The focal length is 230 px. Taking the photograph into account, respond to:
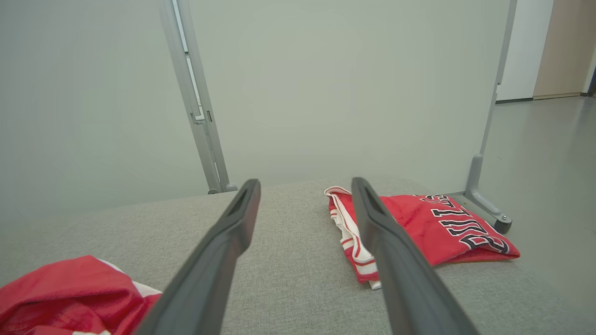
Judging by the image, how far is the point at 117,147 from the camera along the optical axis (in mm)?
721

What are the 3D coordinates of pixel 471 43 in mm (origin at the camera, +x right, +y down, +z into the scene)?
(553, -391, 699)

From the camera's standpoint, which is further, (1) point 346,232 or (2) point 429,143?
(2) point 429,143

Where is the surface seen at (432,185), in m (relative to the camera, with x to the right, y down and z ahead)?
(0.533, 0.074, 0.895)

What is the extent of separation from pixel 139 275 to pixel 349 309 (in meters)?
0.256

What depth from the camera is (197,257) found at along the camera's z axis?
0.220ft

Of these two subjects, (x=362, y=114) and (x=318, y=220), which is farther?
(x=362, y=114)

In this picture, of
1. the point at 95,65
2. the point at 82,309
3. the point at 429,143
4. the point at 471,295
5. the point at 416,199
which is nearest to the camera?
the point at 82,309

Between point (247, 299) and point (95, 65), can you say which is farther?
point (95, 65)

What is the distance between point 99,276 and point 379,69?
2.575 ft

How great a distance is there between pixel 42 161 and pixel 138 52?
50.2 cm

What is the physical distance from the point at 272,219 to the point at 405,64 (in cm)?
65.2

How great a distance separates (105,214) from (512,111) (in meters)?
3.668

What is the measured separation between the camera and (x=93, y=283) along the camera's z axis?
19.6 centimetres

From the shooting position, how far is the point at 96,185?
2.501 feet

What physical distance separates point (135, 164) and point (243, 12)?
586mm

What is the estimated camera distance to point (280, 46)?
0.666 m

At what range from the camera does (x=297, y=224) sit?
0.359 metres

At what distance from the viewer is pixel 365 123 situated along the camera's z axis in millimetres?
776

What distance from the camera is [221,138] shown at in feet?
2.489

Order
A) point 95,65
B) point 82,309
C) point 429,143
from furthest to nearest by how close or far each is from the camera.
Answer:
1. point 429,143
2. point 95,65
3. point 82,309

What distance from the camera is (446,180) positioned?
89.1 centimetres

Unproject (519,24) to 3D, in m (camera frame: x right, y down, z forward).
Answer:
(2.583, -1.651, 2.485)
